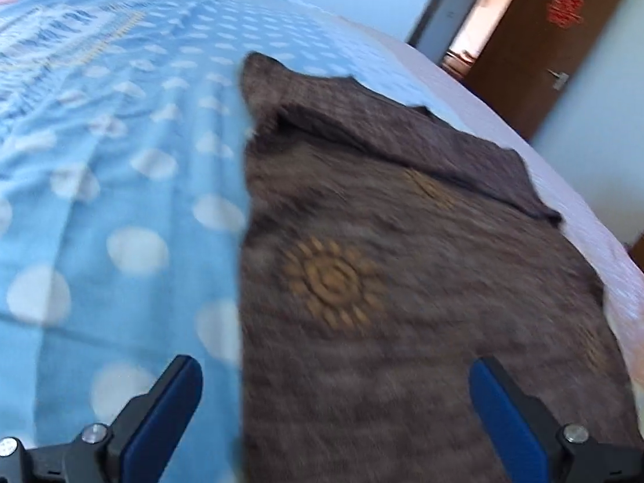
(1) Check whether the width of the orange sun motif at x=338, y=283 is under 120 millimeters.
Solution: Yes.
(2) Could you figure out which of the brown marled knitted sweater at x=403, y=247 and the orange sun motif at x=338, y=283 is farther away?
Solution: brown marled knitted sweater
